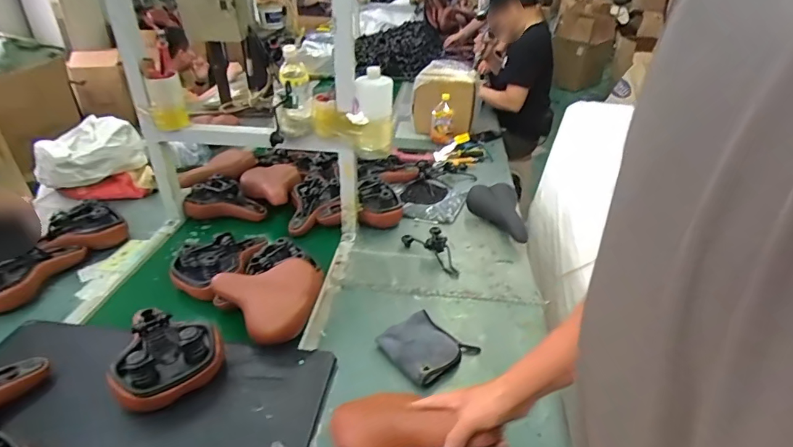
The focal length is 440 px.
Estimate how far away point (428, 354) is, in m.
0.92
